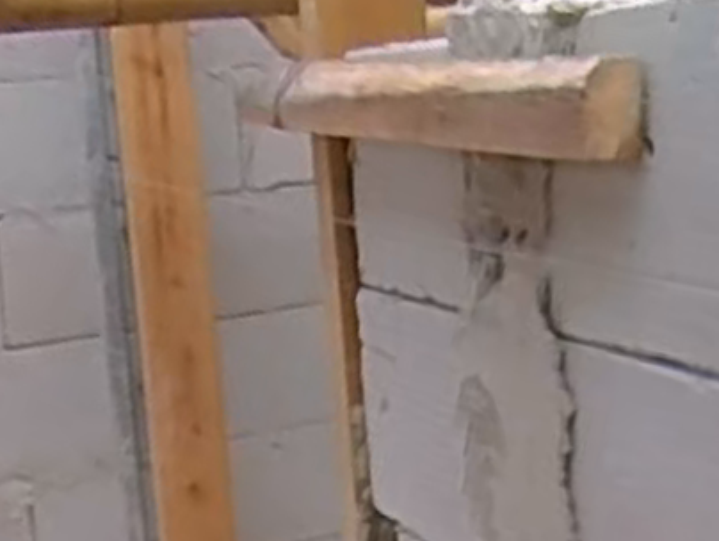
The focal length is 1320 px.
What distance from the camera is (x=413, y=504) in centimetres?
109.5

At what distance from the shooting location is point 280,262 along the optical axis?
2.204 m

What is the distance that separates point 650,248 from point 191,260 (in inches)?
49.93

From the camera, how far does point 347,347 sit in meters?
1.161

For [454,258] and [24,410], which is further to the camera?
[24,410]

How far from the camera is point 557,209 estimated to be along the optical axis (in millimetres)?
809

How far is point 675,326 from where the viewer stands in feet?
2.323

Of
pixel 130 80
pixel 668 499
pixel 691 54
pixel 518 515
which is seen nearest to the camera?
pixel 691 54

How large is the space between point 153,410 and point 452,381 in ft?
3.488

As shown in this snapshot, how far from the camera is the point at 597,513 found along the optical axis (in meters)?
0.809

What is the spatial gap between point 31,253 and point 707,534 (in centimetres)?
145.6

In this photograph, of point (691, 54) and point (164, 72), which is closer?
point (691, 54)

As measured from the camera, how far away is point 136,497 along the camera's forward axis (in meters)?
2.083

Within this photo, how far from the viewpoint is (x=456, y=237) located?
0.976 meters

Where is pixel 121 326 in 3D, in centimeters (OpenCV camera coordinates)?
(-35.9, 8.4, 202.9)

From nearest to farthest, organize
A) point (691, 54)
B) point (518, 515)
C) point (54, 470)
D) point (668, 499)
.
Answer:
point (691, 54)
point (668, 499)
point (518, 515)
point (54, 470)

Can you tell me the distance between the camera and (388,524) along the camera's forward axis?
3.807ft

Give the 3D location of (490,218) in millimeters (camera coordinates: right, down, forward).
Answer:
(90, -36, 904)

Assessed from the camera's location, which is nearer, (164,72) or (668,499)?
(668,499)

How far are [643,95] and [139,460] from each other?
1478 millimetres

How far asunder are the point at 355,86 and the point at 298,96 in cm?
11.7

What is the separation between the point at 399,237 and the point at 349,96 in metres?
0.143

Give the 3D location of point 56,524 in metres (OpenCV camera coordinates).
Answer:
(-0.459, 0.384, 2.054)
